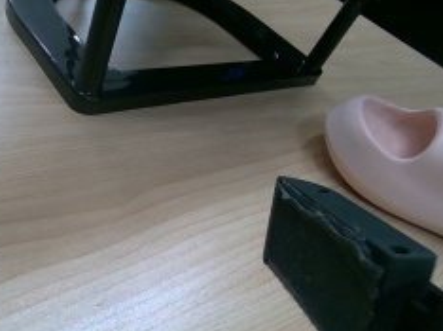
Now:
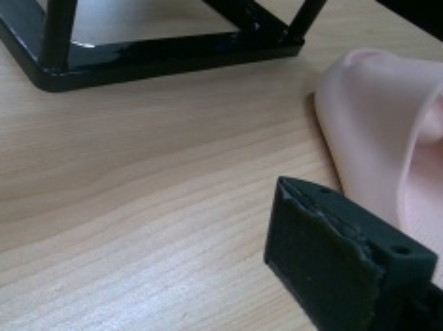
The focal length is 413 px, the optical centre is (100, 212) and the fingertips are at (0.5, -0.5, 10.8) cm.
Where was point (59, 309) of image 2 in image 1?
[100, 321]
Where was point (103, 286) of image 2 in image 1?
[140, 302]
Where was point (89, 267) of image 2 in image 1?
[127, 283]
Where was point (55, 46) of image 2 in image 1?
[93, 69]
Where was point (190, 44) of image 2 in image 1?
[214, 71]
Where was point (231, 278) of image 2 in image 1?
[258, 299]
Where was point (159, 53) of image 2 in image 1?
[186, 80]
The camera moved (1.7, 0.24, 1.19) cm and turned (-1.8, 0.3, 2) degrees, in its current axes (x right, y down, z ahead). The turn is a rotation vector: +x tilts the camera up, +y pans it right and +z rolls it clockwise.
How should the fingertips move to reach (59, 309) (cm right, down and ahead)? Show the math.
In image 1: (100, 321)
Lens distortion: small
Corrected for the turn = (100, 321) rotated by (1.8, -0.3, -2) degrees = (101, 307)
Shift in x = 101 - 59 = 42 px
Pixels from centre = 101 - 100 = 1 px
Depth = (focal length × move right - pixels from centre × move ahead) / shift = (413 × 1.7 - 1 × 1.19) / 42 = (702.1 - 1.19) / 42 = 700.91 / 42 = 16.7 cm
Right of the camera = (x - centre x) × depth / focal length = (59 - 100) × 16.7 / 413 = -1.7 cm
Down from the camera = (y - centre y) × depth / focal length = (309 - 212) × 16.7 / 413 = 3.9 cm
Offset = (right, down, depth) - fingertips = (-1.7, 3.9, 16.7) - (0.5, -0.5, 10.8) = (-2.2, 4.4, 5.9) cm
If I closed now, would that point be between the fingertips? no
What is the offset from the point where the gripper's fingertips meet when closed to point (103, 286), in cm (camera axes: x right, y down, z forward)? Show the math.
In image 1: (140, 302)
Lens distortion: small
Corrected for the turn = (140, 302) rotated by (1.8, -0.3, -2) degrees = (140, 287)
Shift in x = 140 - 103 = 37 px
Pixels from centre = 140 - 100 = 40 px
Depth = (focal length × move right - pixels from centre × move ahead) / shift = (413 × 1.7 - 40 × 1.19) / 37 = (702.1 - 47.6) / 37 = 654.5 / 37 = 17.7 cm
Right of the camera = (x - centre x) × depth / focal length = (103 - 100) × 17.7 / 413 = 0.1 cm
Down from the camera = (y - centre y) × depth / focal length = (286 - 212) × 17.7 / 413 = 3.2 cm
Offset = (right, down, depth) - fingertips = (0.1, 3.2, 17.7) - (0.5, -0.5, 10.8) = (-0.4, 3.7, 6.9) cm
If I closed now, would that point be between the fingertips? no
